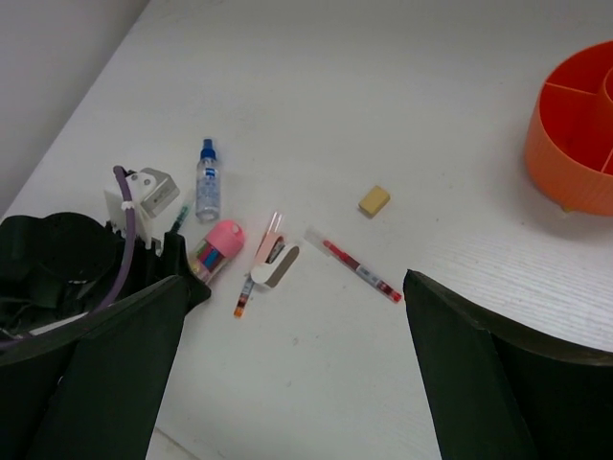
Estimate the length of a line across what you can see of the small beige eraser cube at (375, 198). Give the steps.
Actual size ≈ 3.5 cm
Opposite edges: (363, 211), (384, 190)
Size in the image = sqrt((384 - 363)^2 + (211 - 190)^2) = 30 px
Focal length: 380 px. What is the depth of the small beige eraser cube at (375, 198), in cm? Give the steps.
Depth = focal length * actual size / size in the image = 380 * 3.5 / 30 = 44.3 cm
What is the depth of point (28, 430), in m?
0.066
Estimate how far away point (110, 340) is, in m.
0.093
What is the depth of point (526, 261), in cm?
38.1
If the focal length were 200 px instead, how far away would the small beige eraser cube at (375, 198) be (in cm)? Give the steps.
Depth = focal length * actual size / size in the image = 200 * 3.5 / 30 = 23.3 cm
